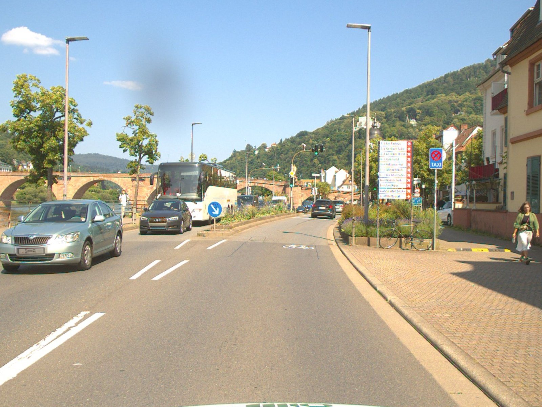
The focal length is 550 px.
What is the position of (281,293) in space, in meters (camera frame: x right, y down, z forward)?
(0.17, 1.37, 8.82)

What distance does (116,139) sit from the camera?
36.1 m

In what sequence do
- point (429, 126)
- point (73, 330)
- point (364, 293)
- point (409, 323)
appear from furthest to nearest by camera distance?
1. point (429, 126)
2. point (364, 293)
3. point (409, 323)
4. point (73, 330)

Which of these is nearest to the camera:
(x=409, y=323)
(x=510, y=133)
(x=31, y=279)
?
(x=409, y=323)

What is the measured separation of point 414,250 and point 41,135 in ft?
55.5

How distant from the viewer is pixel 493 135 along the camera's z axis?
4279cm

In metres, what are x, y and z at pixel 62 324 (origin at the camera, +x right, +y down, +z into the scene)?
(-2.53, 1.39, 6.58)

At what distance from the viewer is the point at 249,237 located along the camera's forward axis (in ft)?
66.3

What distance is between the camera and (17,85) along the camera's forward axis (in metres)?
23.3

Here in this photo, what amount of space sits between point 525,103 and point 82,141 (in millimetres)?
18664

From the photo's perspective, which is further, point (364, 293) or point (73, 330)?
point (364, 293)

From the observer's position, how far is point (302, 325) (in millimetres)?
6667

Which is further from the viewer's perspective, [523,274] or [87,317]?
[523,274]

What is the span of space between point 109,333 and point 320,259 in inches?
324

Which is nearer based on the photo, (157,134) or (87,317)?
(87,317)

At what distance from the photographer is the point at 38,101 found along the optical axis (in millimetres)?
24214

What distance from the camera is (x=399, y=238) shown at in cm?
1814

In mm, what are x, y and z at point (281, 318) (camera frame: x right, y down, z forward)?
(134, 1396, 6970)

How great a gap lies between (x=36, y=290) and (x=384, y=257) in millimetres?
8600

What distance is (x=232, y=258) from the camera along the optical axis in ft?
45.0

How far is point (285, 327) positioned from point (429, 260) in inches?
324

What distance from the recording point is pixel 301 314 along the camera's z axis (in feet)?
23.8

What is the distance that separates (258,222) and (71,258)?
1897cm
